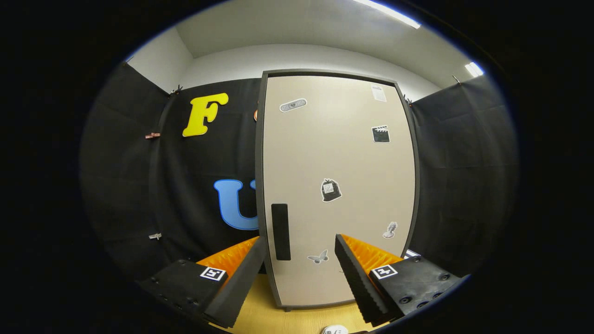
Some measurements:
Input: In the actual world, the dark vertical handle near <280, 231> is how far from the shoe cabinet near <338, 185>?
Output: approx. 14.4 centimetres
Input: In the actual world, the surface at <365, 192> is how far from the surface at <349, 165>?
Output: approx. 6.5 centimetres
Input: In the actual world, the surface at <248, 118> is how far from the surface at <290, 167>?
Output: approx. 57.4 centimetres
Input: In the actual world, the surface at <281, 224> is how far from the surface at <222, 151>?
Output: approx. 57.6 centimetres
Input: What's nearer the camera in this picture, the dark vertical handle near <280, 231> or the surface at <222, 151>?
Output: the dark vertical handle near <280, 231>
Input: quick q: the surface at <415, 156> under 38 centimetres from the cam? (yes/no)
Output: yes
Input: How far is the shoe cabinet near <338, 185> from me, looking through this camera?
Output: approx. 26.4 centimetres
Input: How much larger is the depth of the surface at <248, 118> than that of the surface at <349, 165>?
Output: approx. 42.3 centimetres
